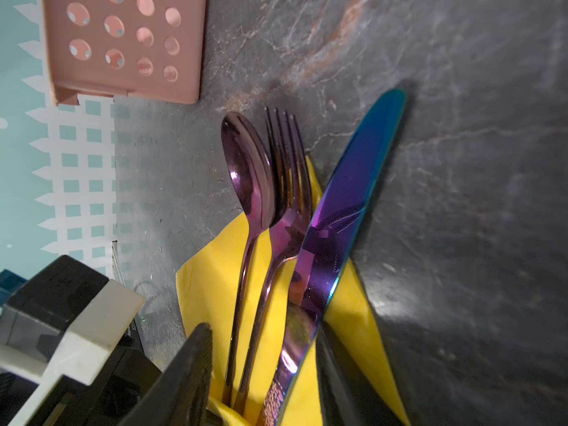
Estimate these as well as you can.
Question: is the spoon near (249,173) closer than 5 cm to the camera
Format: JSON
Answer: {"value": false}

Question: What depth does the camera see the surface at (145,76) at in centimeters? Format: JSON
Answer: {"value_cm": 13.6}

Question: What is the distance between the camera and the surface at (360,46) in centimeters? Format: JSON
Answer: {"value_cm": 7.9}

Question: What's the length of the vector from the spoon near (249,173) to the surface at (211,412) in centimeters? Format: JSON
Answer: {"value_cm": 15.8}

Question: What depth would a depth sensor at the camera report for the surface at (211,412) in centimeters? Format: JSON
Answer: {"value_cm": 16.1}

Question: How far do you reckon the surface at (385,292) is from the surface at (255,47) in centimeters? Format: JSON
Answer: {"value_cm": 11.9}

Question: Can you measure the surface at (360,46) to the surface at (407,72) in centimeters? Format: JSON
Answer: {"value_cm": 1.9}

